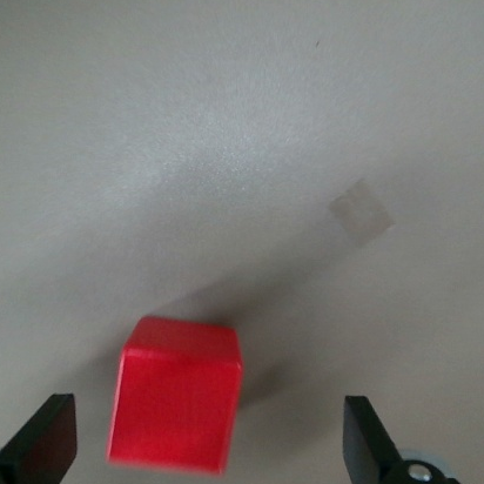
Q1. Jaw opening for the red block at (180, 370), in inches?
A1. 1.9 in

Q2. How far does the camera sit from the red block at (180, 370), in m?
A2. 0.184 m

